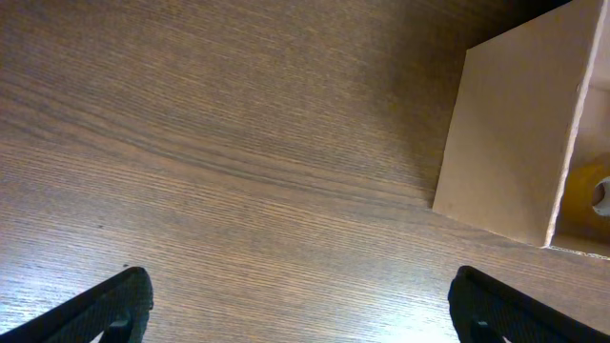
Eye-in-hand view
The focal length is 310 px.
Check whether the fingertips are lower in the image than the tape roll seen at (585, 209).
yes
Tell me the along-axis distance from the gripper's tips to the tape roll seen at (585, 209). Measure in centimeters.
15.5 cm
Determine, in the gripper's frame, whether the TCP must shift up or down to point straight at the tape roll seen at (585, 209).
down
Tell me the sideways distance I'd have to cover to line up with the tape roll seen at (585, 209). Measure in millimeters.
243 mm right
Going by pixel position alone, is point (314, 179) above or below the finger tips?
above
